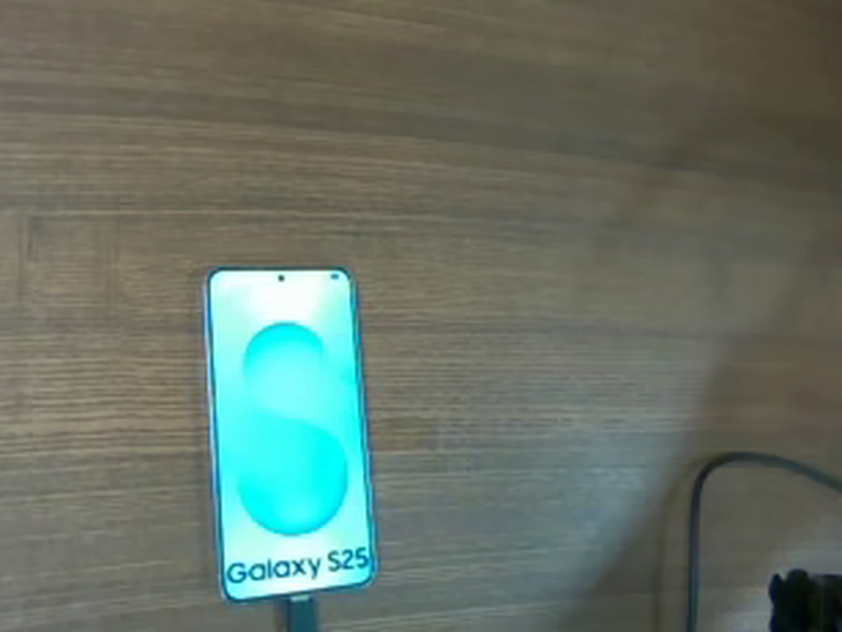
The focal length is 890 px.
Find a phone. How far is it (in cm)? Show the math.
Location: (282, 310)
Opposite edges: (277, 268), (299, 593)
Size in the image = sqrt((299 - 277)^2 + (593 - 268)^2) = 326 px
Physical size ≈ 14.4 cm
Depth = focal length * physical size / size in the image = 890 * 14.4 / 326 = 39.3 cm
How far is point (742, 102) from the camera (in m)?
0.546
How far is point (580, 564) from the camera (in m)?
0.445
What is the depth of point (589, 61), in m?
0.507
